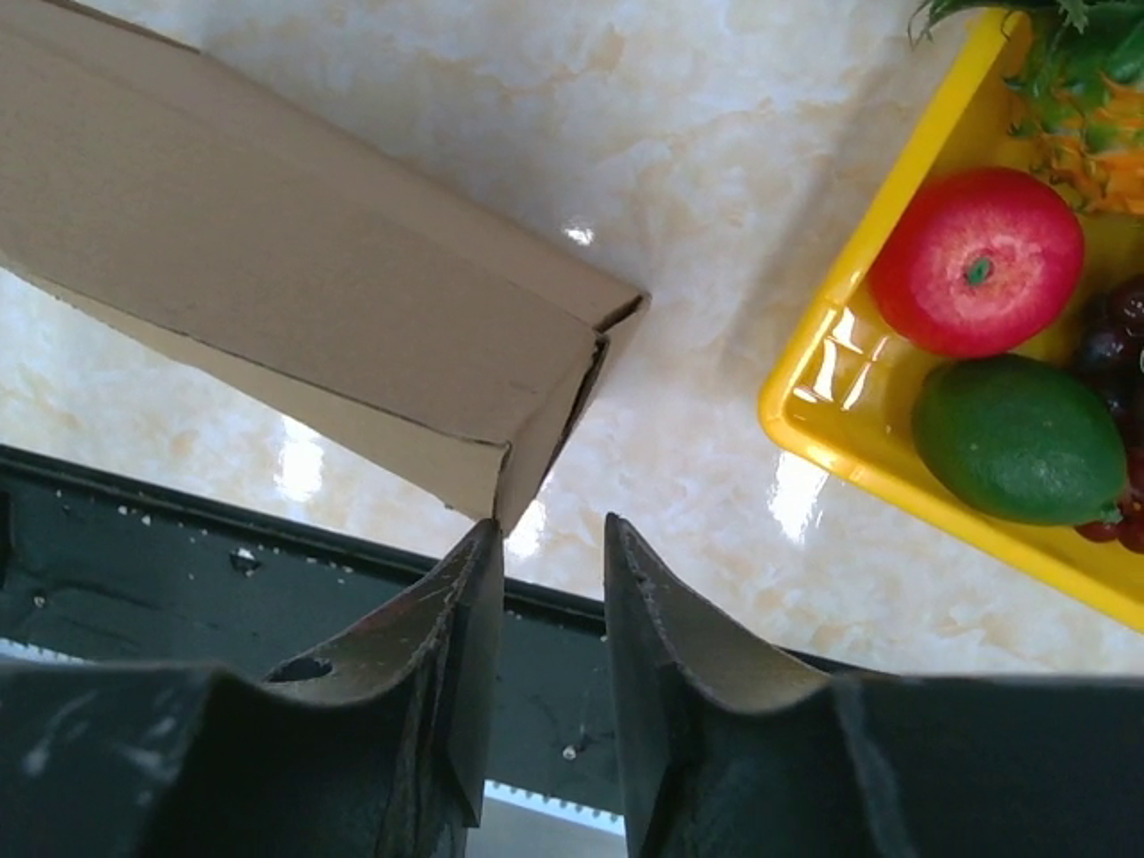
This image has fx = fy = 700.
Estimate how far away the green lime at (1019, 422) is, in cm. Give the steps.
Real span ≈ 6.9 cm
Edges: (1019, 356), (1019, 522)
Span in pixels = 522 - 356 = 166 px
Depth = focal length × real span / span in pixels = 700 × 6.9 / 166 = 29.1 cm
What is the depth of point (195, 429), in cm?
40.9
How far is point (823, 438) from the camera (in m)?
0.297
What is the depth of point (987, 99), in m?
0.281
